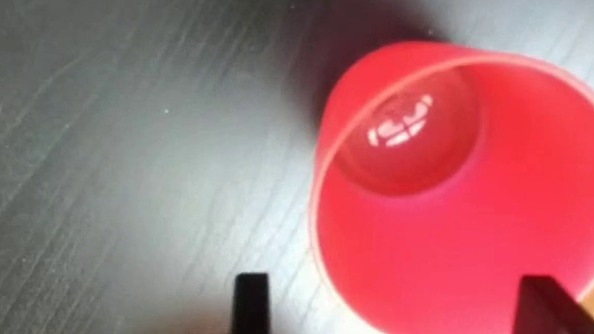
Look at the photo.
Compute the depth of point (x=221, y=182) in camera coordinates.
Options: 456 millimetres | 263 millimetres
263 millimetres
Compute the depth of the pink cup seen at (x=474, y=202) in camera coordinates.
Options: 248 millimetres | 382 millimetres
248 millimetres
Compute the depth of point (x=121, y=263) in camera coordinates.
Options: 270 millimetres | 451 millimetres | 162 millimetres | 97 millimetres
270 millimetres
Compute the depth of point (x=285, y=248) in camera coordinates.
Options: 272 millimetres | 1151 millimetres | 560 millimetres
272 millimetres
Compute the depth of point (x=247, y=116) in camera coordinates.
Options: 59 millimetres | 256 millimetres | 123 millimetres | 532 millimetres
256 millimetres
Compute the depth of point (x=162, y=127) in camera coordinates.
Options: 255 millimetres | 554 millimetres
255 millimetres
